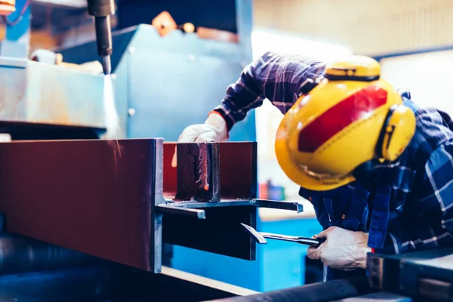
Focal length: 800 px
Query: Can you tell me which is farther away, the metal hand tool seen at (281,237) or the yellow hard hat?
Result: the metal hand tool
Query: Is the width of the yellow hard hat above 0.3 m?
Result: nope
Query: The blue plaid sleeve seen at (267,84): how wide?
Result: 0.16 m
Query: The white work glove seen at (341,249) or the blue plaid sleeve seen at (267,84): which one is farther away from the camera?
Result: the blue plaid sleeve
